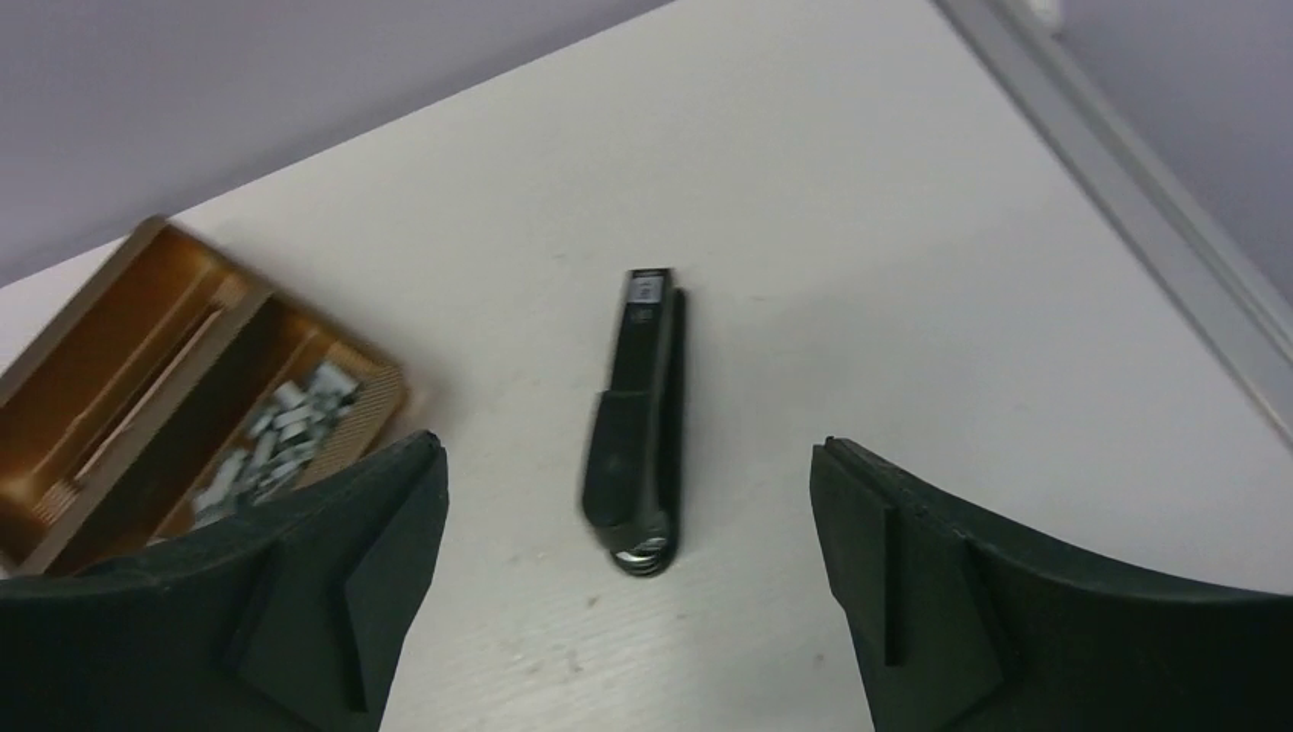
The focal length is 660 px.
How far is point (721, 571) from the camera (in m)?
0.311
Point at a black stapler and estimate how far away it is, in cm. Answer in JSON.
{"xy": [630, 502], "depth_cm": 26.4}
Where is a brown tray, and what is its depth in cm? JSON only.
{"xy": [136, 385], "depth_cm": 42.4}
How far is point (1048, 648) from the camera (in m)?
0.065
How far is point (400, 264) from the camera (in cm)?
42.3
